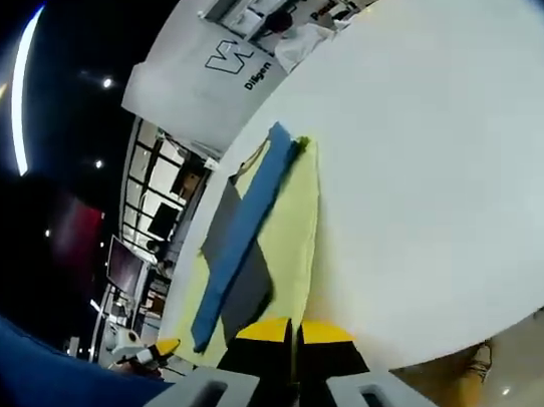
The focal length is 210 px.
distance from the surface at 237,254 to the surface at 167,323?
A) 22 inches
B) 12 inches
A)
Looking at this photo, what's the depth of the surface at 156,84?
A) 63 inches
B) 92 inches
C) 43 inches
B)
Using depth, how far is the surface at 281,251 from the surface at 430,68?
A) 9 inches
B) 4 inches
A)
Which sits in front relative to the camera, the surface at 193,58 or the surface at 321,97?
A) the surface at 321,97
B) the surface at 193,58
A)
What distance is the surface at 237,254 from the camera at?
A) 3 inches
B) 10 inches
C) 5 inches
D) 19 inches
B)
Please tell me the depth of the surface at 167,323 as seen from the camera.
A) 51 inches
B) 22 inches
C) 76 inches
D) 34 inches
B)
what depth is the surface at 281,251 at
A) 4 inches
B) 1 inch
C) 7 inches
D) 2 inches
C)
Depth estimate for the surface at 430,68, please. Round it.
5 inches
